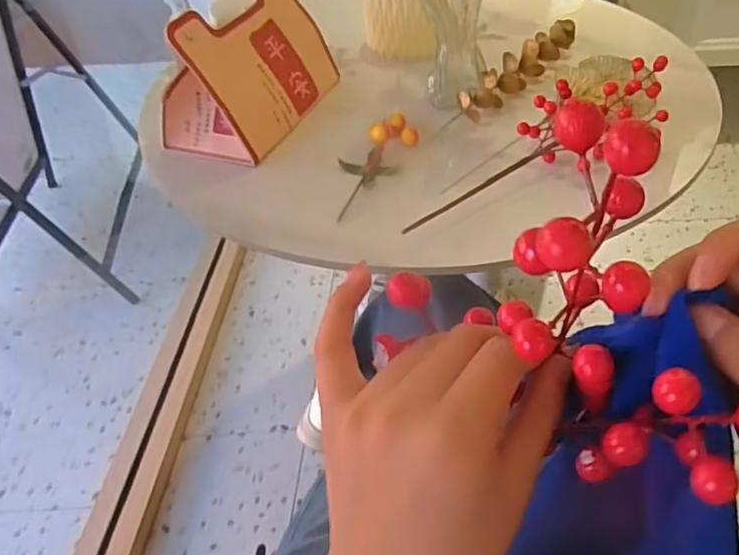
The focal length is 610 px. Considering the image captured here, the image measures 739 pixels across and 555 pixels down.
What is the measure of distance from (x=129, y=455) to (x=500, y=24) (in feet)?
3.279

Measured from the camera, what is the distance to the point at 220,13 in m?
0.661

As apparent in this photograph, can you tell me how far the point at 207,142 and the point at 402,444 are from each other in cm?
56.8

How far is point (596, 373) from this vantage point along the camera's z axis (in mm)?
206

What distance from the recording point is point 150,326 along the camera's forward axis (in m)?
1.556

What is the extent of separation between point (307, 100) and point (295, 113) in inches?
1.03

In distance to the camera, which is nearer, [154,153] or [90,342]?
[154,153]

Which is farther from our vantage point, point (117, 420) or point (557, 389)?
point (117, 420)

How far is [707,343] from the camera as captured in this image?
190mm

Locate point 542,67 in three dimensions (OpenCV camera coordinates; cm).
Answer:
(21.8, -26.3, 73.9)

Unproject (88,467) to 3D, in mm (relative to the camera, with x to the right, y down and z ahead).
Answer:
(-523, 367, 1309)

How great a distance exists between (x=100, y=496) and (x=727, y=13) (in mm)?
1885

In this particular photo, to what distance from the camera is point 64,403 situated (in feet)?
4.667

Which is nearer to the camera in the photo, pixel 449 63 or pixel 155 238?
pixel 449 63

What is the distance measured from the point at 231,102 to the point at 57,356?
1099mm

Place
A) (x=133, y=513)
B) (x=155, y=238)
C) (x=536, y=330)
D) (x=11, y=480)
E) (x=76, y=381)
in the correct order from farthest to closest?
(x=155, y=238) → (x=76, y=381) → (x=11, y=480) → (x=133, y=513) → (x=536, y=330)

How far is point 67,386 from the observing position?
1.458 m

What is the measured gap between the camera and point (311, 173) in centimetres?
65.0

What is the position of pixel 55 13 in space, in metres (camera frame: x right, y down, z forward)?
(-0.784, -0.682, 1.773)

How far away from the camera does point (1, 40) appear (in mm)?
1771

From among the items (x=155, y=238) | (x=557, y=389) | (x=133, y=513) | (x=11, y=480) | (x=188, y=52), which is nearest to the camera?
(x=557, y=389)

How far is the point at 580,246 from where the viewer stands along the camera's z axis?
0.150m

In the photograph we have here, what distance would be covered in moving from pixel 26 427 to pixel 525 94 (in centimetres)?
122.1
